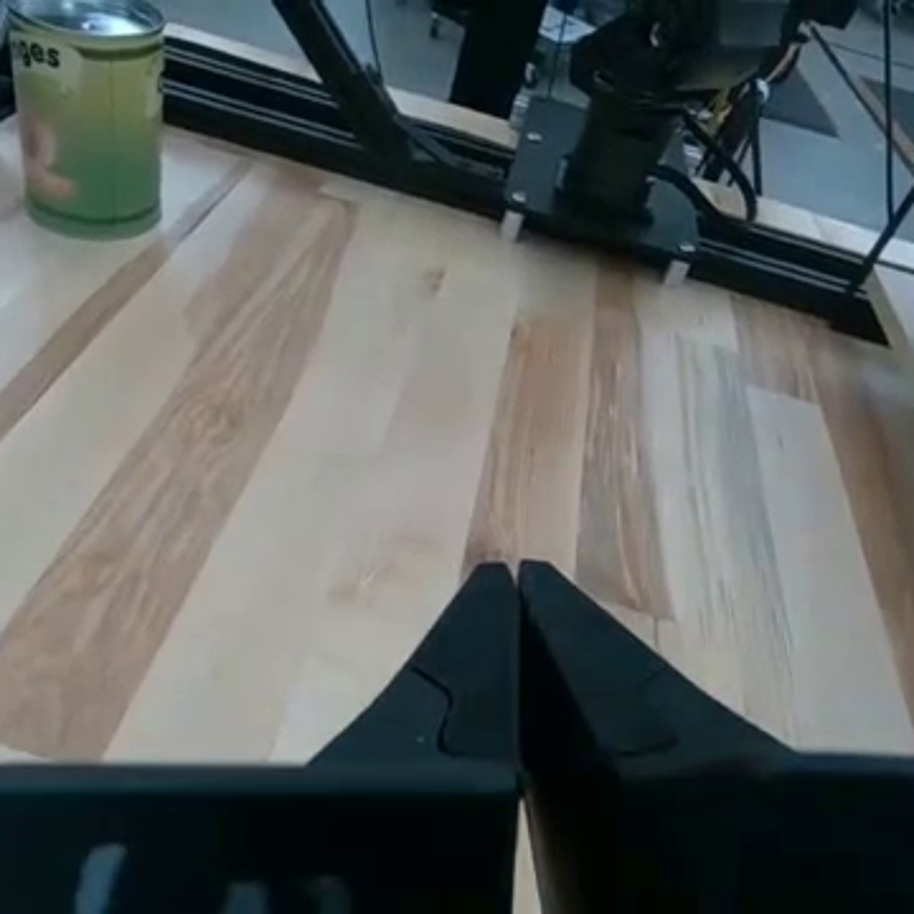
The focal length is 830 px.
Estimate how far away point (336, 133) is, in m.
0.53
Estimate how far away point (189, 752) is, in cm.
23.9
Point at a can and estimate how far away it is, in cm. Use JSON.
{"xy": [85, 41], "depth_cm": 35.3}
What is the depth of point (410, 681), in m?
0.07
